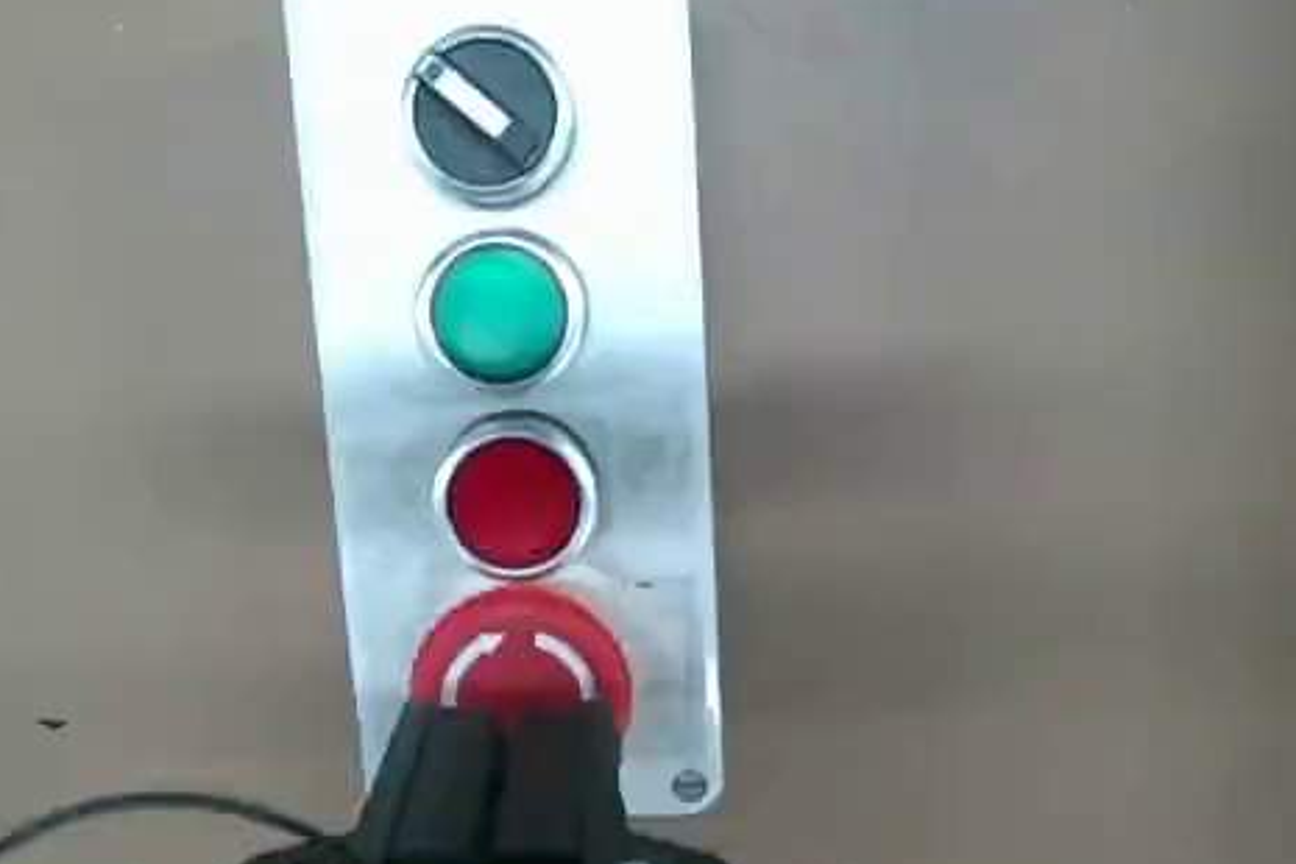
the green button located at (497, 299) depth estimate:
18.4 cm.
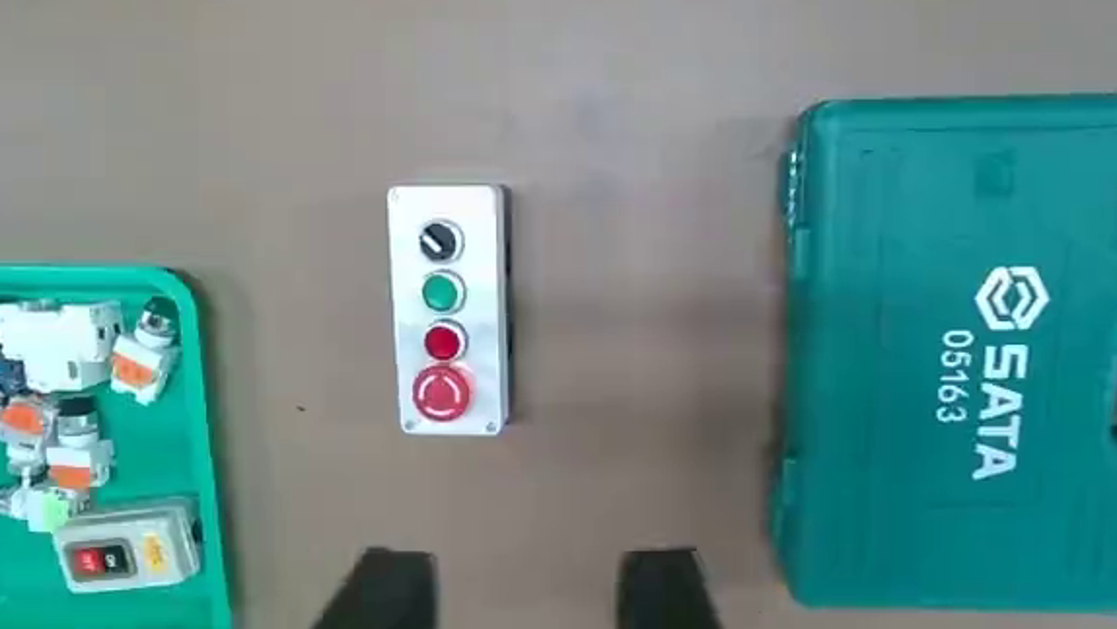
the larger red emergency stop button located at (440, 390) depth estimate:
50.3 cm.
